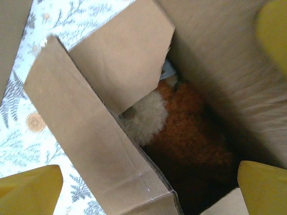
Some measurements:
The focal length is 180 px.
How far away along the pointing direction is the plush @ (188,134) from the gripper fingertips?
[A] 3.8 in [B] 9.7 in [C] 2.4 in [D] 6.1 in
A
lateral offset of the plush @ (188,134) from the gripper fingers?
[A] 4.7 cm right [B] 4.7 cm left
A
